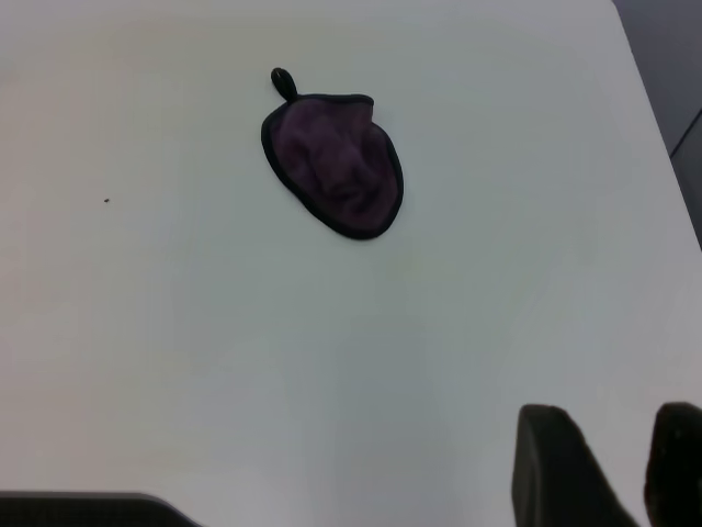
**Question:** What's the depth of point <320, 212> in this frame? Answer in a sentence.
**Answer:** It's roughly 582 millimetres from the lens.

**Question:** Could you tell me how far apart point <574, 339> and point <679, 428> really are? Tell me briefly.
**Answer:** roughly 448 millimetres

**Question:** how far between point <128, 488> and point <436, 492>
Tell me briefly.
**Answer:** Straight line: 210 millimetres.

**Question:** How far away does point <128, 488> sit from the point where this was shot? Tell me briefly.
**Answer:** Estimated at 454 millimetres.

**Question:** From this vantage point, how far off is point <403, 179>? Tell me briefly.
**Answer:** Depth: 617 millimetres.

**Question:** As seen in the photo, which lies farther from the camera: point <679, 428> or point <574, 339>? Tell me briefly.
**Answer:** point <574, 339>

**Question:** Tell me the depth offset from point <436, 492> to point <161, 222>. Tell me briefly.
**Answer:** 99 millimetres more distance.

